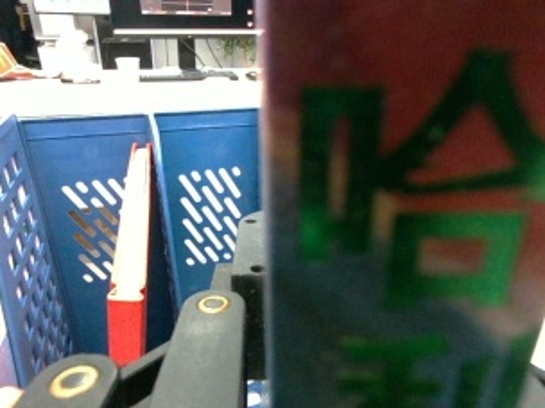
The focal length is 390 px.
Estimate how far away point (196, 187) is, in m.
0.308
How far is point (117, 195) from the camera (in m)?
0.290
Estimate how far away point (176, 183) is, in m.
0.301
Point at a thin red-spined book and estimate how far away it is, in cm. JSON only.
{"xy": [129, 269], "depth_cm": 14.0}
